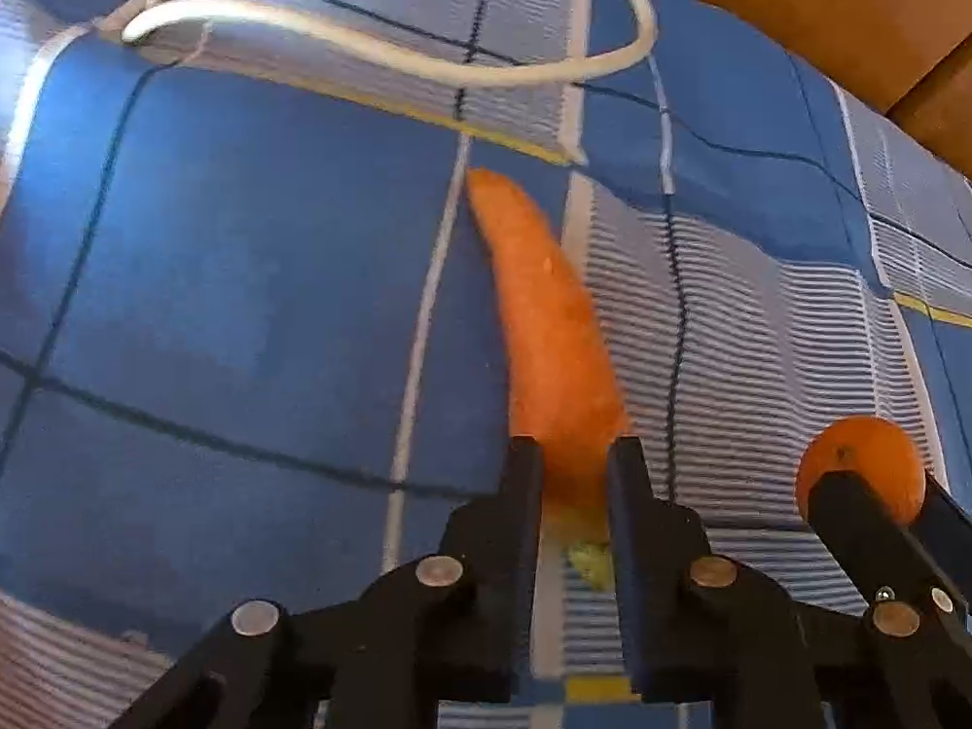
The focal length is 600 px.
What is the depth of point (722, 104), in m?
0.254
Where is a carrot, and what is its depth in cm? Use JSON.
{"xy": [566, 399], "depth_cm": 13.9}
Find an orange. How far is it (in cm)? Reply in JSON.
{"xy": [869, 447], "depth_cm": 14.8}
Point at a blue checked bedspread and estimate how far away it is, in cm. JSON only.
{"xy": [183, 355], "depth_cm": 12.1}
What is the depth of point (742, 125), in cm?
25.3
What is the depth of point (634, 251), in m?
0.189
